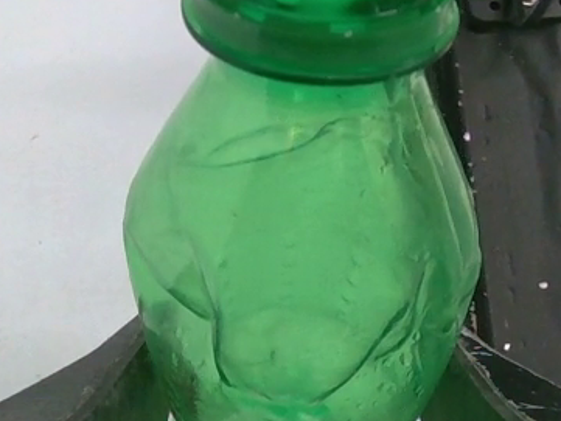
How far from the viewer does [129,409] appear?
99 mm

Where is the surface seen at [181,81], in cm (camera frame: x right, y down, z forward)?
(-5.7, -7.4, 35.7)

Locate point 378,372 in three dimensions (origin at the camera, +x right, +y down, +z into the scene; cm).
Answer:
(1.5, 2.5, 9.2)

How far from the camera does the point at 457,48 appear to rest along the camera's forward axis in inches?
13.81

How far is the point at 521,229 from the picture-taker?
12.55 inches

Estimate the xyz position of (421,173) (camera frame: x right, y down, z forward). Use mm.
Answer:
(20, -5, 84)

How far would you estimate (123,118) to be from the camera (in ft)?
1.157

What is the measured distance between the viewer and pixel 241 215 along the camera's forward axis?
0.273 feet

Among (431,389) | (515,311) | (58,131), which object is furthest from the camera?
(58,131)

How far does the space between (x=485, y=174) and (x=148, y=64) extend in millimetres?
203

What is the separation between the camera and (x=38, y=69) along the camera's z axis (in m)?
0.365

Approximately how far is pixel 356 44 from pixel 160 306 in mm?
52

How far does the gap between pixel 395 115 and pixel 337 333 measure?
0.032 m

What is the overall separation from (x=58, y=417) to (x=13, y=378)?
264mm

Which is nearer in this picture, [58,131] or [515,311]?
[515,311]

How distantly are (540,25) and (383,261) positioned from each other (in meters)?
0.319

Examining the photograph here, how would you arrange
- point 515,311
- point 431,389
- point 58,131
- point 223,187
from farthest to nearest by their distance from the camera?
point 58,131
point 515,311
point 431,389
point 223,187

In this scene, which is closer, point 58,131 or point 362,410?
point 362,410

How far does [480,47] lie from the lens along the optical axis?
0.350m

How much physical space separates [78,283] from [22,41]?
15.3 cm

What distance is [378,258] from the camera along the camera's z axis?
84 mm

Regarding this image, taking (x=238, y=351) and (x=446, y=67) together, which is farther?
(x=446, y=67)

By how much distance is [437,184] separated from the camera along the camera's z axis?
8.7cm
